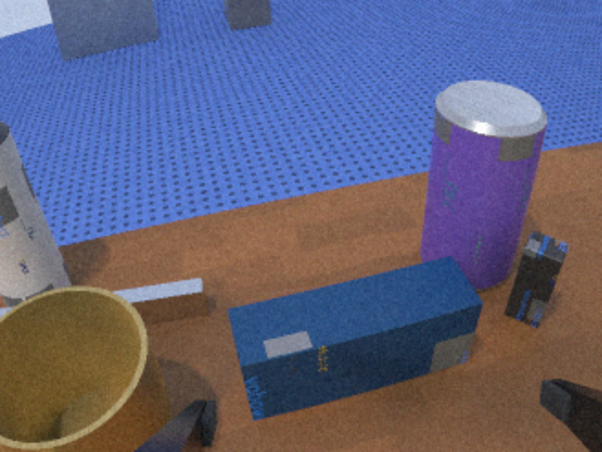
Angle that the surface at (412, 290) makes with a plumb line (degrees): 90
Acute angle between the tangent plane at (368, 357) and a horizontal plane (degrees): 90
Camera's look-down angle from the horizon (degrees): 39
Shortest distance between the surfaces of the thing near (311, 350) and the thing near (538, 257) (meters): 0.041
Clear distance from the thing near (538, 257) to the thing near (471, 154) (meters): 0.012
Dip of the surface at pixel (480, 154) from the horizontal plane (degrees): 90
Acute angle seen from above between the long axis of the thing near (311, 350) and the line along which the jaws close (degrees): 12
